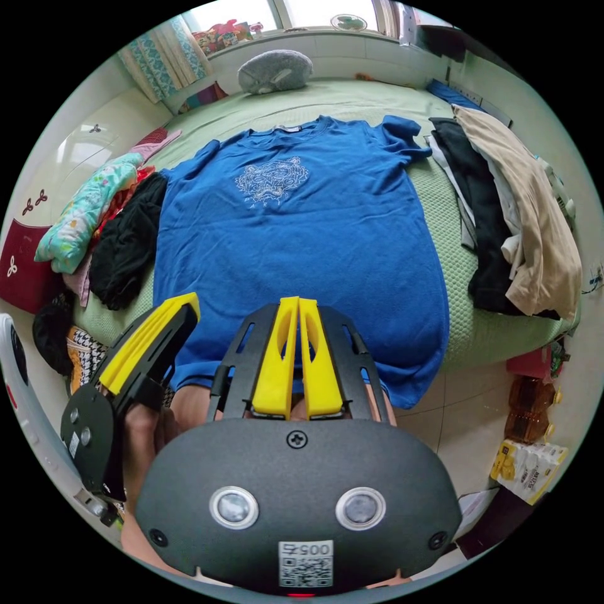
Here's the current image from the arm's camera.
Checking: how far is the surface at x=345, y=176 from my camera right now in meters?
0.218 meters
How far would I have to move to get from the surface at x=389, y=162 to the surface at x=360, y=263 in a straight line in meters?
0.191 meters
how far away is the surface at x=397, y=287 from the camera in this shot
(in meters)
0.174 meters
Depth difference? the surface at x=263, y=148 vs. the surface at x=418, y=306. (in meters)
0.092 meters
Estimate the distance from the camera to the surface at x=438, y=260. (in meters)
0.167 meters
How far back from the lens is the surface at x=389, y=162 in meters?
0.201 meters
